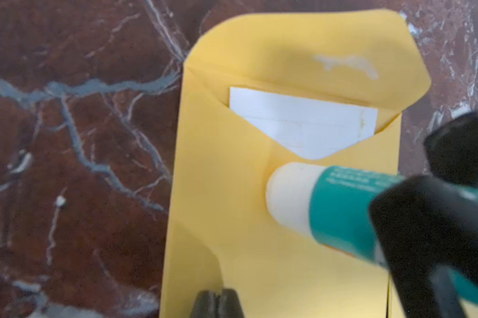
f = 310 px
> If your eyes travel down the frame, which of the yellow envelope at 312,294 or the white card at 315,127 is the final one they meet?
The yellow envelope
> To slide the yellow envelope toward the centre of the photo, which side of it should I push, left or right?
Right
